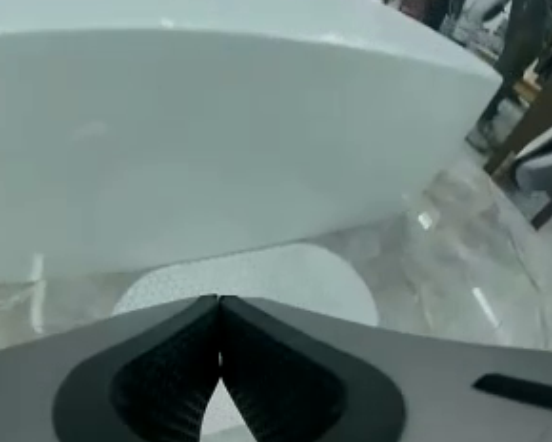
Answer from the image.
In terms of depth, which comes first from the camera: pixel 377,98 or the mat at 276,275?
Pretty sure it's pixel 377,98.
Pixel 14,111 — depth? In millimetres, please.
Maybe 247 millimetres.
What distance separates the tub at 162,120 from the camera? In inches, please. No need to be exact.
Roughly 14 inches from the viewpoint.
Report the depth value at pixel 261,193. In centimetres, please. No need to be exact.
61 centimetres, roughly.
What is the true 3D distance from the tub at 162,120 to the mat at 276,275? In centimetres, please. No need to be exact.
Approximately 55 centimetres.
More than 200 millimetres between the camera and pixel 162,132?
yes
